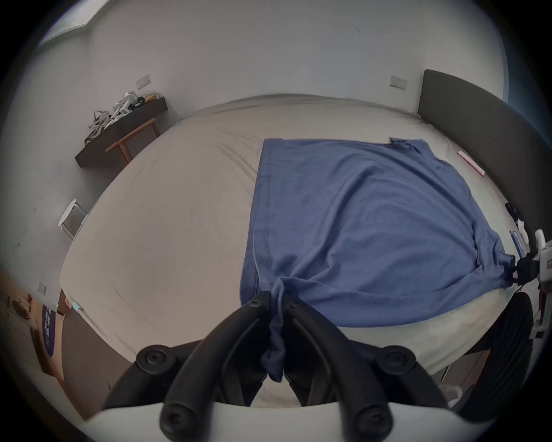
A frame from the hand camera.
Okay, point (149,123) versus point (178,289): which one's closer to the camera?
Answer:
Point (178,289).
In three-dimensional space, how far apart are point (328,177) and point (178,289)?
Answer:
Approx. 338 mm.
Depth estimate for point (259,187), please.
Answer:
Approx. 313 mm.
In terms of distance to the camera, which is greater: point (328,177) or point (247,135)?
Answer:
Point (247,135).
Range to point (155,323)?
Answer:
Approx. 161 mm.
